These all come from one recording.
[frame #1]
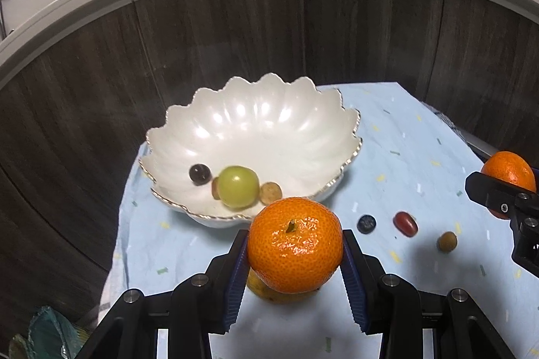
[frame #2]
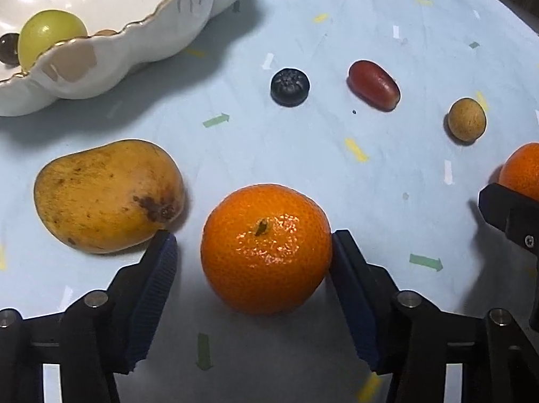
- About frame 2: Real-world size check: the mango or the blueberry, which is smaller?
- the blueberry
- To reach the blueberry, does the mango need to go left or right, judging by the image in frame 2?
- right
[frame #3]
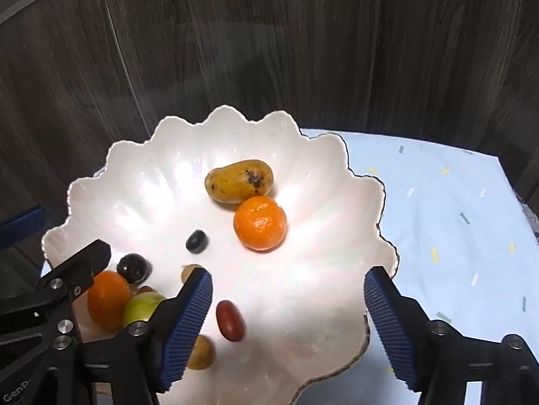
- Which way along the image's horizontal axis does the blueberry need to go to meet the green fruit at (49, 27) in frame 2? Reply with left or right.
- left
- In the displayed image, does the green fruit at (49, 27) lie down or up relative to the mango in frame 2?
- up
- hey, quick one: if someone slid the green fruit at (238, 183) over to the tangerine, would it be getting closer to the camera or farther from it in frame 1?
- closer
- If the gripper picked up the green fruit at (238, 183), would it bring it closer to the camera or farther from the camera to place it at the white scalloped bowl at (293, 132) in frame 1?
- farther
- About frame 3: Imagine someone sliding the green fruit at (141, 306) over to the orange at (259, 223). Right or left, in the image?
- right
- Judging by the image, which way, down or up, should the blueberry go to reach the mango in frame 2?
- down
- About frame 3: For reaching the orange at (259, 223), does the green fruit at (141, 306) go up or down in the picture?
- up
